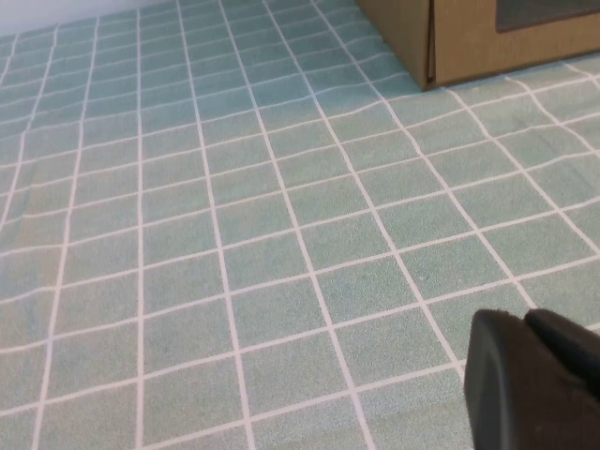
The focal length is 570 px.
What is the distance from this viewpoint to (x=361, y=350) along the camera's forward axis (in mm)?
269

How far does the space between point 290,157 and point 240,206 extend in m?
0.06

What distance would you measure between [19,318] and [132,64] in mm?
329

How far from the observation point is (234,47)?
0.56 metres

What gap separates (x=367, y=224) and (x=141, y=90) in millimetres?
287

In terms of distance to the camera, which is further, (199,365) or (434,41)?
(434,41)

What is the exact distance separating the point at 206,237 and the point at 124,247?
52 millimetres

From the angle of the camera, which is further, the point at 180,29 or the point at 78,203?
the point at 180,29

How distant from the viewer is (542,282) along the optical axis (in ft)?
0.93

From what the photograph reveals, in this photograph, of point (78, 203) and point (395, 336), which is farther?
point (78, 203)

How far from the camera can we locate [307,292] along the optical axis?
302 millimetres

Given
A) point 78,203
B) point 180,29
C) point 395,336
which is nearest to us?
point 395,336

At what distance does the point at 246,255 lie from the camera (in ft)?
1.09

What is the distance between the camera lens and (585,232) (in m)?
0.30

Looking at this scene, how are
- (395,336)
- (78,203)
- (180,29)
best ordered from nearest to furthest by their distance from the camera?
(395,336), (78,203), (180,29)

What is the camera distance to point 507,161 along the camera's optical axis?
0.36m

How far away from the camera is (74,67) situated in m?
0.58

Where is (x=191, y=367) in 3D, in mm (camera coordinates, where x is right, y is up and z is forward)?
(-50, -65, 277)

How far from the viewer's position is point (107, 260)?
34.7 cm

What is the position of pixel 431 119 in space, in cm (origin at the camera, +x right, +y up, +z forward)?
(9.9, 8.1, 41.0)

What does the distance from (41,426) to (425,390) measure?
175 millimetres

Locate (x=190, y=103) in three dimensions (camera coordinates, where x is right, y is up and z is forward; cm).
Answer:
(-8.8, 11.1, 48.8)

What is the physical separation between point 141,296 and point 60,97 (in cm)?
30.1
